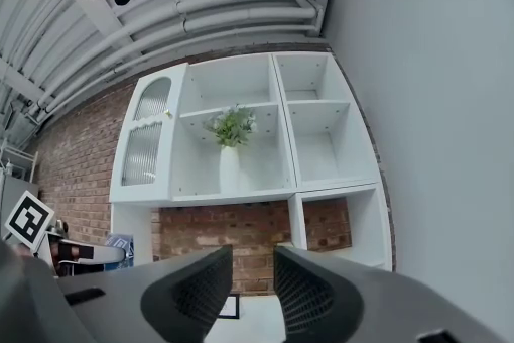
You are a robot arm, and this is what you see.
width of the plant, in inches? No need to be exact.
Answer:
6 inches
